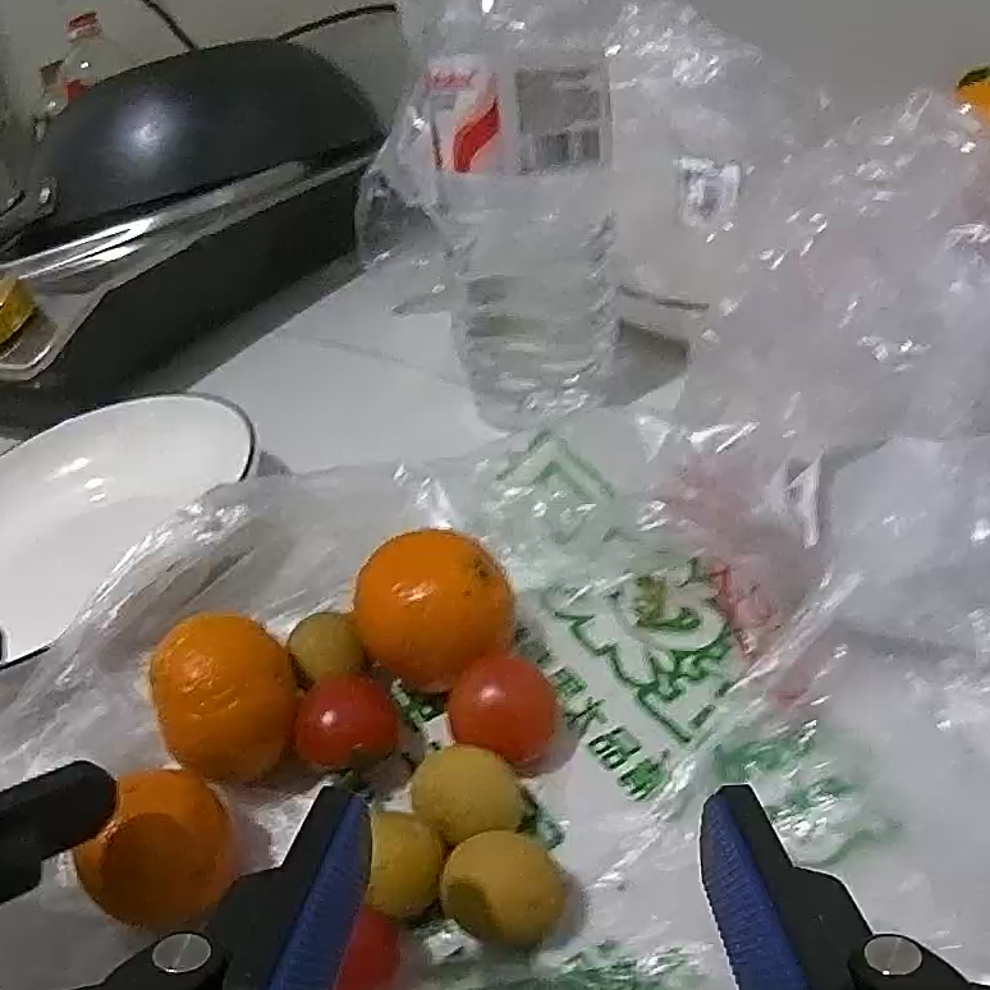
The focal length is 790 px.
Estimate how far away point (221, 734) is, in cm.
17.8
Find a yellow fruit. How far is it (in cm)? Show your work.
Position in the image: (468, 796)
Opposite edges: (412, 803), (520, 779)
Span in the image = sqrt((520 - 412)^2 + (803 - 779)^2) = 111 px
True span: about 2.5 cm
Distance = focal length * true span / span in the image = 790 * 2.5 / 111 = 17.8 cm
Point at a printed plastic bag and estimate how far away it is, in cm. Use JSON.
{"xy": [673, 681], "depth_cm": 21.5}
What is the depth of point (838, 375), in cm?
19.5
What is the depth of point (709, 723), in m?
0.197
